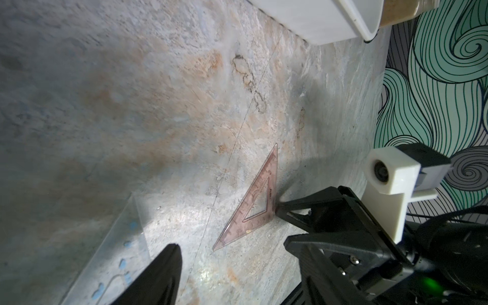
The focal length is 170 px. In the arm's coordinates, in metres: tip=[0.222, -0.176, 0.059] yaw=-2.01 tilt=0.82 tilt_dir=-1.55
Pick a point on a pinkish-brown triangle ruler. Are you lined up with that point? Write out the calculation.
Pinkish-brown triangle ruler: pixel (260, 185)
Spot straight below the gripper: (194, 217)
Gap right in the picture ≈ 0.077 m
Gap up in the picture ≈ 0.008 m
Picture right, in the arm's axes = (cos(yaw), sin(yaw)) = (cos(-2.01), sin(-2.01)) = (-0.425, -0.905)
Picture up, in the arm's axes = (-sin(yaw), cos(yaw)) = (0.905, -0.425)
Move = gap right × picture right + gap up × picture up = 0.077 × (-0.425, -0.905) + 0.008 × (0.905, -0.425) = (-0.025, -0.073) m
Target = tip + move = (0.222, -0.176) + (-0.025, -0.073) = (0.197, -0.249) m
Length of the move = √((-0.025)² + (-0.073)²) = 0.077 m
Lined up (within 0.02 m)? 0.077 ≥ 0.02, so no
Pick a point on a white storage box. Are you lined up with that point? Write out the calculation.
White storage box: pixel (316, 20)
Spot straight below the gripper: (194, 217)
Gap right in the picture ≈ 0.102 m
Gap up in the picture ≈ 0.152 m
Picture right, in the arm's axes = (cos(yaw), sin(yaw)) = (cos(-2.01), sin(-2.01)) = (-0.425, -0.905)
Picture up, in the arm's axes = (-sin(yaw), cos(yaw)) = (0.905, -0.425)
Move = gap right × picture right + gap up × picture up = 0.102 × (-0.425, -0.905) + 0.152 × (0.905, -0.425) = (0.094, -0.157) m
Target = tip + move = (0.222, -0.176) + (0.094, -0.157) = (0.316, -0.333) m
Length of the move = √(0.094² + (-0.157)²) = 0.183 m
Lined up (within 0.02 m)? 0.183 ≥ 0.02, so no
